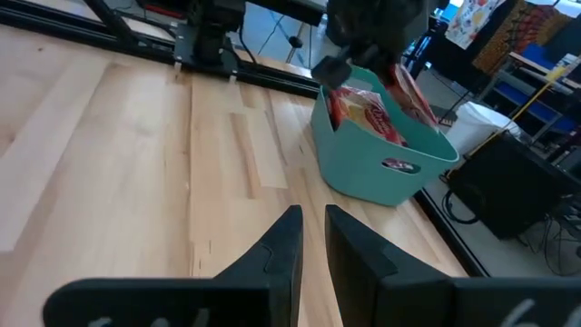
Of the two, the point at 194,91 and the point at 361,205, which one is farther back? the point at 194,91
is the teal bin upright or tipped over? upright
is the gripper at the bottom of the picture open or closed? the gripper looks nearly closed, with just a narrow gap between its fingers.
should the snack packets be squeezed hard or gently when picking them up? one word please gently
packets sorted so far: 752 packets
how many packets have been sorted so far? 752 packets have been sorted so far.
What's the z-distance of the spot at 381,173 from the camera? about 0.411 meters
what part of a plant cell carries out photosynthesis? the chloroplast
